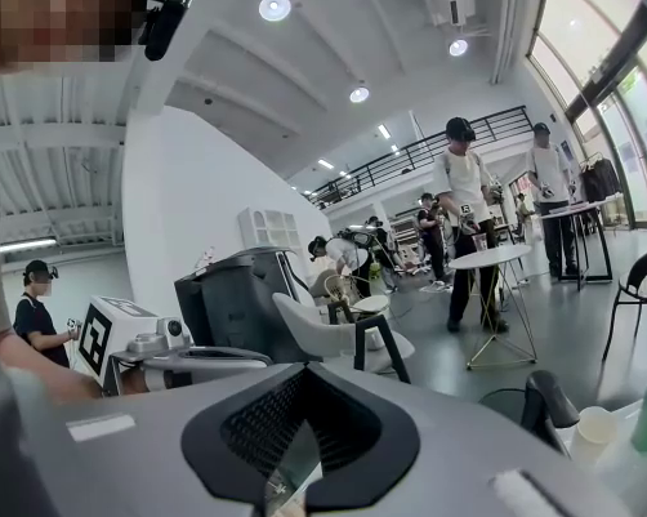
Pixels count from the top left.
Input: Give me the range from the camera to point (431, 377).
(A) 0.24m (B) 0.39m (C) 1.03m (D) 0.63m
Output: (C)
Input: Depth check: is point (221, 182) in front of point (340, 348) from the camera's point of view?
(A) No (B) Yes
Output: (A)
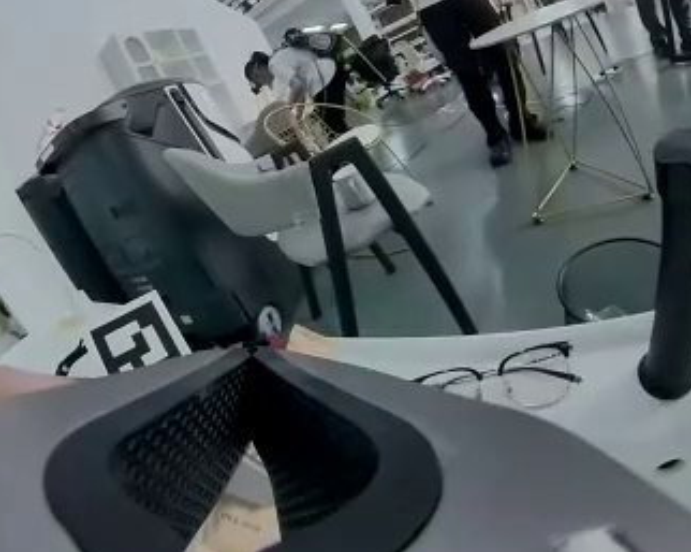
Input: Give me the range from the camera to point (383, 183).
(A) 1.38m (B) 2.99m (C) 6.49m (D) 0.63m
Output: (D)
Input: Depth check: is point (61, 162) in front of point (101, 93) from the camera's point of view?
(A) No (B) Yes
Output: (B)
